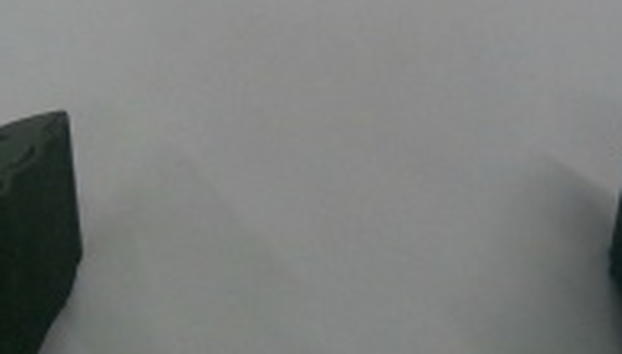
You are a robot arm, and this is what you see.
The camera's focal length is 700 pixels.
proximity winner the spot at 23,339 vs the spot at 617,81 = spot at 23,339
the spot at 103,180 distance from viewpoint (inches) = 4.2
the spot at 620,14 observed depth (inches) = 4.7
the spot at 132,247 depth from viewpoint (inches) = 4.0
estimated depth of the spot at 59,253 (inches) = 3.3
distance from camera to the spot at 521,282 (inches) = 4.0
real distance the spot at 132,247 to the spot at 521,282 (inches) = 2.2
